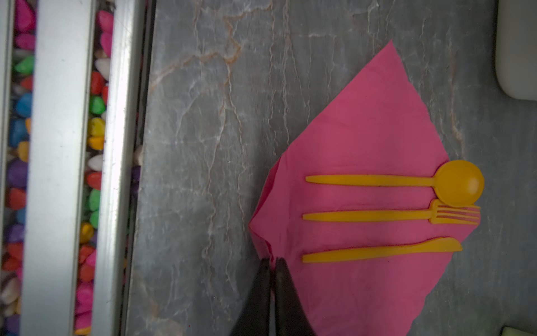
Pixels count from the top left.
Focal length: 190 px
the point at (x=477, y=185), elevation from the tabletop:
22 mm
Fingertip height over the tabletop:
35 mm
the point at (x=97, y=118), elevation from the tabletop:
0 mm
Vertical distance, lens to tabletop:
121 mm
